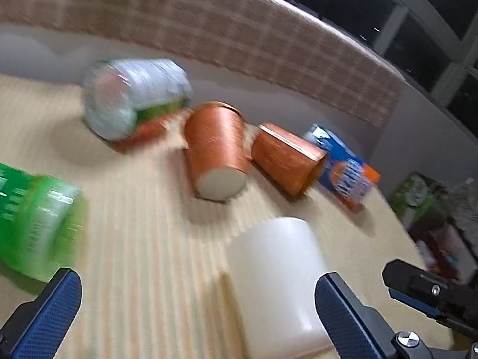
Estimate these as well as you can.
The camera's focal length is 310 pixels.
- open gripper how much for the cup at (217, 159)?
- 5.8 cm
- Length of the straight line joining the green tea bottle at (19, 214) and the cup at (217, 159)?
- 17.9 cm
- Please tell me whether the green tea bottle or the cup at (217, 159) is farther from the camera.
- the cup
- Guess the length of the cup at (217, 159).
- 10.5 cm
